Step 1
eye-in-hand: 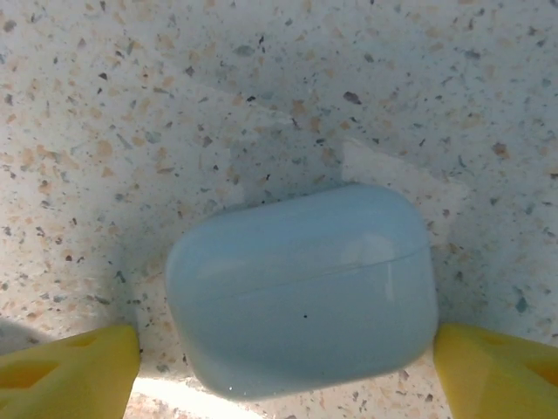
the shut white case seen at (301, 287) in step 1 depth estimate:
2.9 inches
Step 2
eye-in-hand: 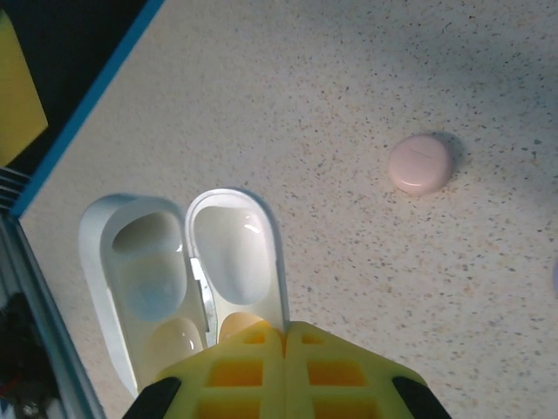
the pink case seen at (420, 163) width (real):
1.9 inches
